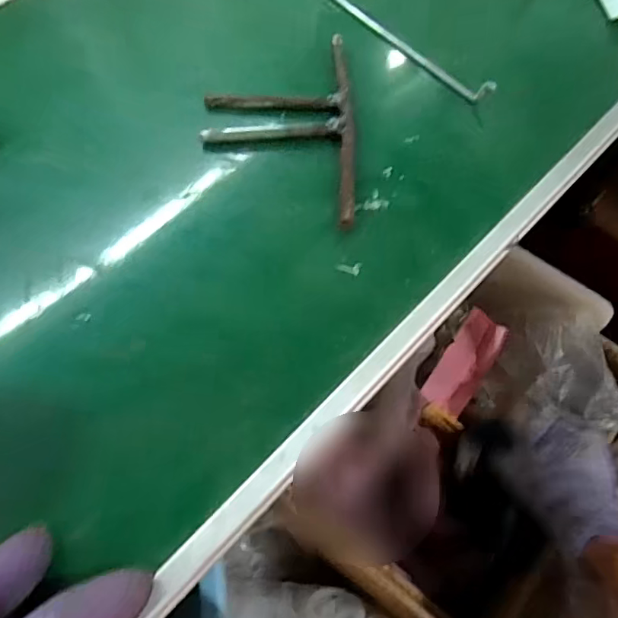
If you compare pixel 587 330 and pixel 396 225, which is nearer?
pixel 396 225

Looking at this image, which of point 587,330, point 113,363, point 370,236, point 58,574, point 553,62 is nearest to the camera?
point 58,574

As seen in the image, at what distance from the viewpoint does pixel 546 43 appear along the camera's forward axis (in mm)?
329

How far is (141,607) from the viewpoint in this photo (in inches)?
6.73

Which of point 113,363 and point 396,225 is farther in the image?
point 396,225

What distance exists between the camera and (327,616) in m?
0.49

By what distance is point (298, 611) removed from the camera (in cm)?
49.0

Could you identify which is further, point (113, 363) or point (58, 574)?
point (113, 363)

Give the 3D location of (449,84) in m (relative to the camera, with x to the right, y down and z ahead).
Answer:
(0.078, -0.125, 0.294)

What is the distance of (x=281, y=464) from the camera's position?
0.20 metres

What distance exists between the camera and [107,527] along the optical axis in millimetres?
186

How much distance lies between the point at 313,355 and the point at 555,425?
301 millimetres

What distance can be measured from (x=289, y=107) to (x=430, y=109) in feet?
0.25

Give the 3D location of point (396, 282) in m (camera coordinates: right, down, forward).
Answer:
(0.039, -0.012, 0.236)

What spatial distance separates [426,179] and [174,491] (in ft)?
0.60

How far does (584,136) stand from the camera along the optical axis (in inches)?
10.72

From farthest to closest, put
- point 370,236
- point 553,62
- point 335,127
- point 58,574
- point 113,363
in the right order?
point 553,62 → point 335,127 → point 370,236 → point 113,363 → point 58,574

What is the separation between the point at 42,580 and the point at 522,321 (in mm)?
514

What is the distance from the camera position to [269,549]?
613 millimetres

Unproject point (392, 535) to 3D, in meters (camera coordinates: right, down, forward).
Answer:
(0.082, 0.224, 0.522)

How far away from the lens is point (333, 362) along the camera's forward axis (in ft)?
0.71

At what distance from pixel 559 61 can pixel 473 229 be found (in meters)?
0.15

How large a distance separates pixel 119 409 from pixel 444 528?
430mm
